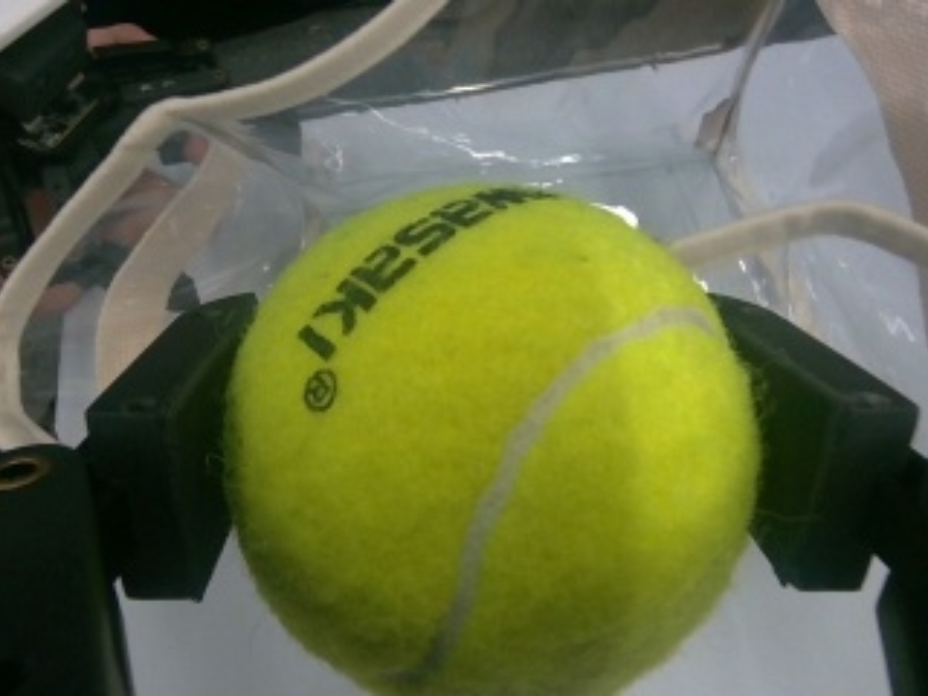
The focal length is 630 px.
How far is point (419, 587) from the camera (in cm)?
6.4
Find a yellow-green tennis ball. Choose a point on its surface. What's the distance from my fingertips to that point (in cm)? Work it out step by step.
Where the fingertips would meet: at (475, 384), depth ~ 11.2 cm
Yellow-green tennis ball: at (491, 445), depth ~ 6.2 cm
Ahead = object depth - fingertip depth = 6.2 - 11.2 = -5.0 cm
Right of the fingertips ~ -0.2 cm
Down from the fingertips ~ 0.3 cm
Total distance = sqrt(ahead**2 + right**2 + down**2) = sqrt((-5.0)**2 + (-0.2)**2 + 0.3**2) = 5.0 cm
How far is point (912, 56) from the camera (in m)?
0.21
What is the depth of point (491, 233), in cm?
7.4
